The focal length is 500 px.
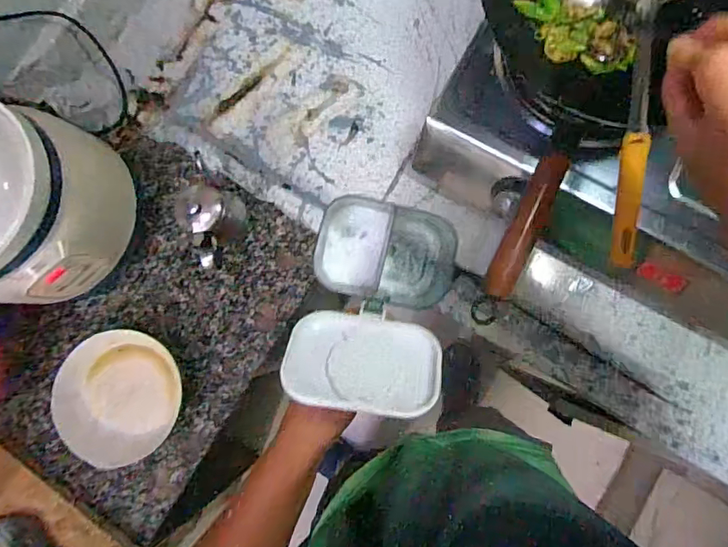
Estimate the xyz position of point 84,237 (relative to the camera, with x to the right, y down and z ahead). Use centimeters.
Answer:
(-33.7, -4.6, 64.4)

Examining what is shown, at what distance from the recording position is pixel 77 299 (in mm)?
734

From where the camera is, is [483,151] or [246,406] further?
[246,406]

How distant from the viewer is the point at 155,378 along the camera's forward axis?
2.384ft

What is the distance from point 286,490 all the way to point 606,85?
1.797ft

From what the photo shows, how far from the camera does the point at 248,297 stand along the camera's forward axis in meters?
0.74

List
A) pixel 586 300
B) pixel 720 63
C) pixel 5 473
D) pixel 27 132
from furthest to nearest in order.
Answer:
pixel 5 473, pixel 586 300, pixel 27 132, pixel 720 63

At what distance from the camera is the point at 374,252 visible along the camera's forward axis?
0.49 meters

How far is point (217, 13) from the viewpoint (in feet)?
2.62

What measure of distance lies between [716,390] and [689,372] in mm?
39

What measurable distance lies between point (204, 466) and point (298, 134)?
488mm

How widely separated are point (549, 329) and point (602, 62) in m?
0.35

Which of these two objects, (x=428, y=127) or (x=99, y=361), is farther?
(x=99, y=361)

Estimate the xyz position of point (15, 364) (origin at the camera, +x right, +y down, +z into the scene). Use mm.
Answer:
(-450, 115, 710)

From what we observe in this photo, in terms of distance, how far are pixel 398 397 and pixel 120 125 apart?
652 mm

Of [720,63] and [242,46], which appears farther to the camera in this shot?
[242,46]

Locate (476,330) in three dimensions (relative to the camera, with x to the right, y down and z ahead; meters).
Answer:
(0.164, 0.080, 0.714)

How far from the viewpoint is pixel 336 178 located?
75.6 centimetres

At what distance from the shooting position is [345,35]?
0.77 m

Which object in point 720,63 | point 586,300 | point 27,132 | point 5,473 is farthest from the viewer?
point 5,473

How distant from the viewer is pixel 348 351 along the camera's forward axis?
1.302ft

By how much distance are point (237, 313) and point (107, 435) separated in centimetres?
22.9

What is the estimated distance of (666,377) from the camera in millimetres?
651
